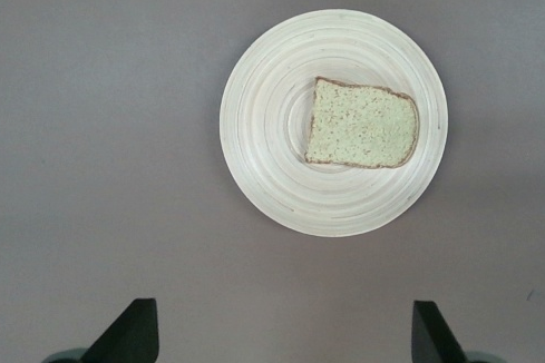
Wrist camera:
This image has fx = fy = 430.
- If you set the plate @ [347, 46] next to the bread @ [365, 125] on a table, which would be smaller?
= bread
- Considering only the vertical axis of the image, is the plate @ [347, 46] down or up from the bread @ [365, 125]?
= up
